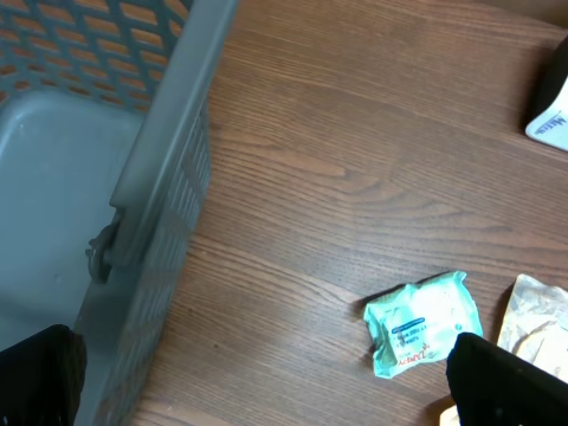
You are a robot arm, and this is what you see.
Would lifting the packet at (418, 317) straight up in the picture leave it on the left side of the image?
No

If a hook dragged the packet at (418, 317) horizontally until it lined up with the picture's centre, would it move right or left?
Left

